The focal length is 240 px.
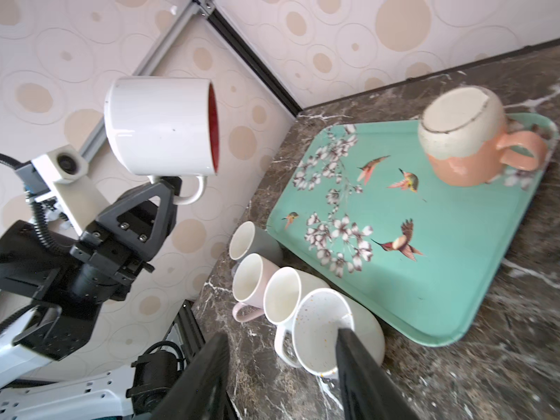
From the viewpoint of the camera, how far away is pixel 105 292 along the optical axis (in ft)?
0.937

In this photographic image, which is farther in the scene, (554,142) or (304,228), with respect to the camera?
(304,228)

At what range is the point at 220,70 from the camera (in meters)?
0.721

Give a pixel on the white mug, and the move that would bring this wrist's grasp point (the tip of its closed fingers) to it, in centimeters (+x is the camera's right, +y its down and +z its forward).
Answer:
(162, 125), offset (-9.8, -11.5, 10.0)

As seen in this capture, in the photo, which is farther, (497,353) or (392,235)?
(392,235)

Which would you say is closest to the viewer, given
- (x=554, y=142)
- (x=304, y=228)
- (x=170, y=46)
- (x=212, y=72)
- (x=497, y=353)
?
(x=497, y=353)

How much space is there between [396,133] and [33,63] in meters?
0.779

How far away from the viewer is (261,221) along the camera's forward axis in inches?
26.08

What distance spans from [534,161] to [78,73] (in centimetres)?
84.9

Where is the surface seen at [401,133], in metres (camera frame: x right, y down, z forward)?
(0.233, -0.136, 0.443)

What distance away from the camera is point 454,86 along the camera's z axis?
414 mm

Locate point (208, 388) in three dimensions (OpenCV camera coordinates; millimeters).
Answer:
(-22, 50, 71)

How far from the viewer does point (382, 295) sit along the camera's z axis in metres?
0.334

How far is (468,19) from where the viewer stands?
389mm

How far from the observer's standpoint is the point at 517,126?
11.92 inches

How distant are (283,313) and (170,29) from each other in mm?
702

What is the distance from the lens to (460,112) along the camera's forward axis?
0.271 m

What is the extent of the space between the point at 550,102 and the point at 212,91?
420 mm
